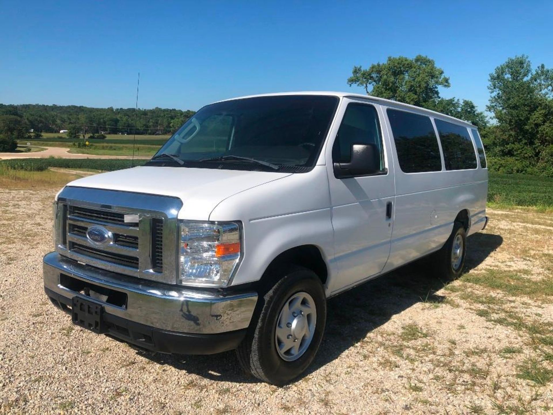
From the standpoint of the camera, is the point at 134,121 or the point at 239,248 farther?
the point at 134,121

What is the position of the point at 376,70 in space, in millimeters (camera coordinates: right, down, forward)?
(14110, -19252, 64250)

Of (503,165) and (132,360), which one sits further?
(503,165)

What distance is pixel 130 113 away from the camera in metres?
5.01

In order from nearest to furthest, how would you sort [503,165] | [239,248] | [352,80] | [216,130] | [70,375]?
1. [239,248]
2. [70,375]
3. [216,130]
4. [503,165]
5. [352,80]

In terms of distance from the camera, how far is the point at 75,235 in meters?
3.29

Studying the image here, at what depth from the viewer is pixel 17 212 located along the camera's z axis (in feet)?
36.0

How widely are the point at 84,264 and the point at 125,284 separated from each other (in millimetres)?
567

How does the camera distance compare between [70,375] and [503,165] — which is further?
[503,165]

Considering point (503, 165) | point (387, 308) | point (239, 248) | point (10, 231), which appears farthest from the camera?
point (503, 165)

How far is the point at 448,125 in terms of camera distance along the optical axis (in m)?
5.91

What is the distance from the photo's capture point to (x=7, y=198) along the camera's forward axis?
1380 cm

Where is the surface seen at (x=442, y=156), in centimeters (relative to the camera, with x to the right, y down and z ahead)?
(198, -61, 544)

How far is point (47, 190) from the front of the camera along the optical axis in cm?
1738

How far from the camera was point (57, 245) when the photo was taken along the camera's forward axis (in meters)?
3.48

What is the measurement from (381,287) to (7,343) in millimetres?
4169

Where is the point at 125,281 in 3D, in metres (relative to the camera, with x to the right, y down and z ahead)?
(-0.98, 0.48, 2.97)

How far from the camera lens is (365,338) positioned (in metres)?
4.23

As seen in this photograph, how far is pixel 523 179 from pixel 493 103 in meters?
42.0

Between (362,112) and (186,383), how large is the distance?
2.68 meters

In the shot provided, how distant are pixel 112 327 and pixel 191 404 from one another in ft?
2.42

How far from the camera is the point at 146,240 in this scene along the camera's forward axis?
2836 mm

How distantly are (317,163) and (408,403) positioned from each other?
5.96 ft
